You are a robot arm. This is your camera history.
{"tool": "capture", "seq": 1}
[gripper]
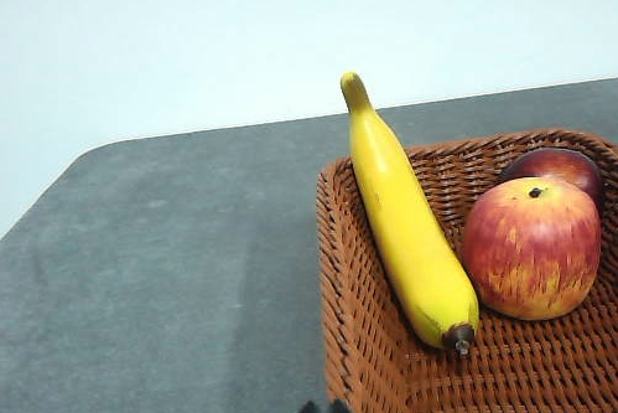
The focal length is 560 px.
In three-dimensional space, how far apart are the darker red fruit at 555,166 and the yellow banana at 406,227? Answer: approximately 0.094 m
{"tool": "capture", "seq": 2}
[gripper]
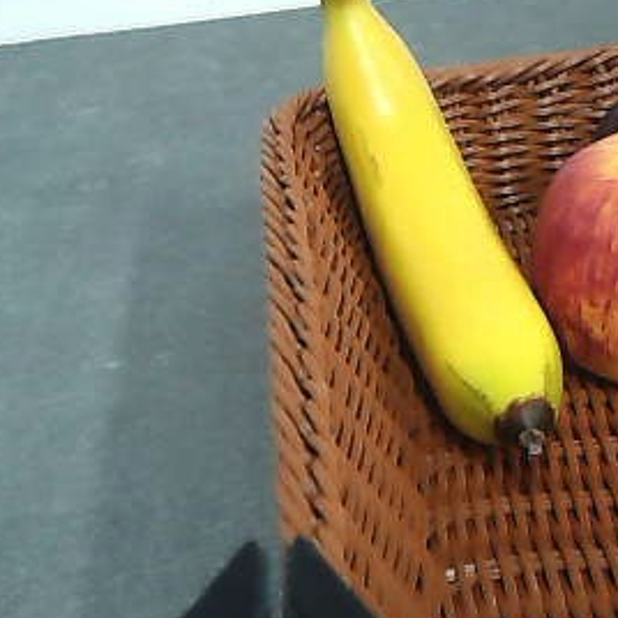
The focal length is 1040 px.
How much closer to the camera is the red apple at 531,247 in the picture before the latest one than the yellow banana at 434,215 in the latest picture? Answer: 0.046 m
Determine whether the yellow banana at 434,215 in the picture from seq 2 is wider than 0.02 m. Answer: yes
